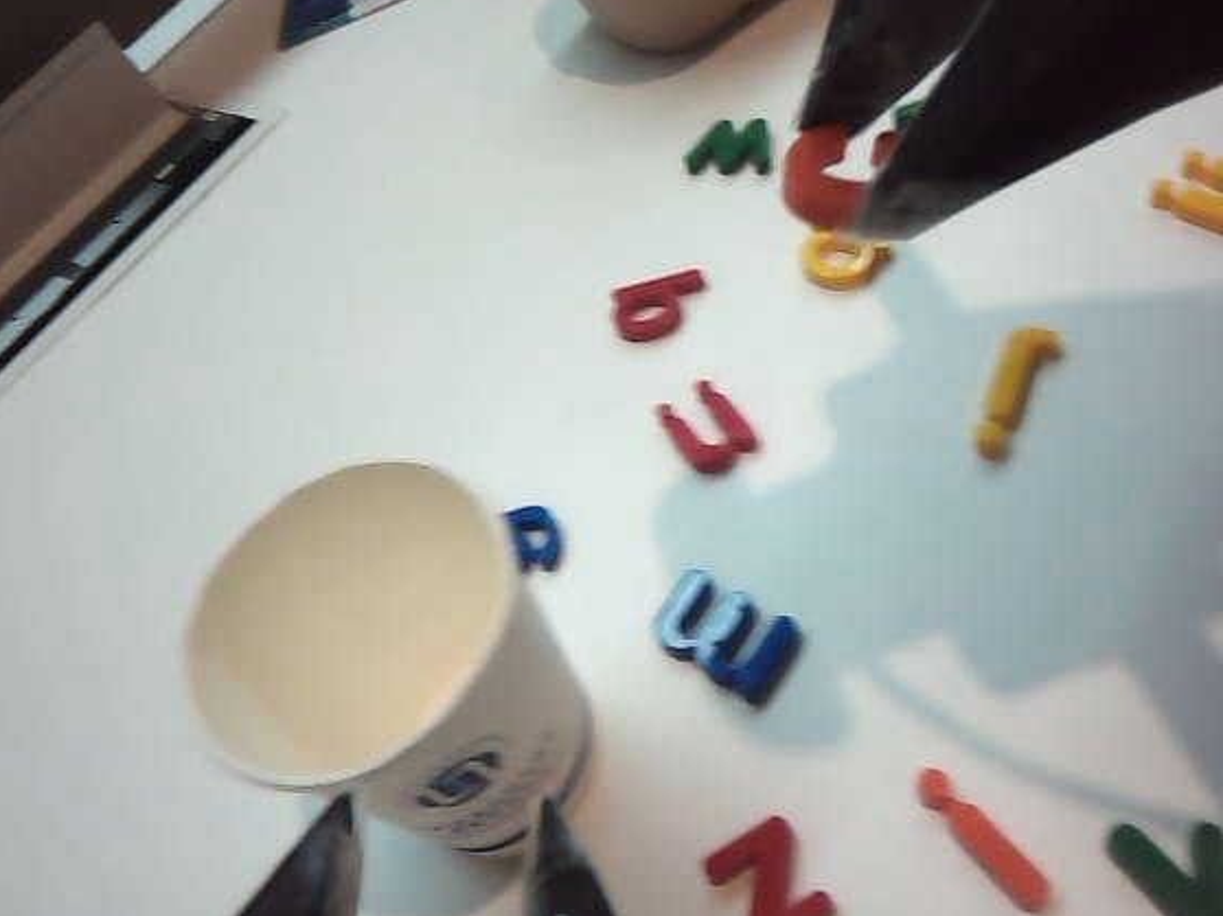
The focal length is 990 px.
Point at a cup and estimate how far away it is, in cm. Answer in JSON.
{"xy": [373, 656], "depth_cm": 25.3}
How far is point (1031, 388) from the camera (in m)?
0.27
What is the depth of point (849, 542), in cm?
26.0
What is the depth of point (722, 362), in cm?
31.0
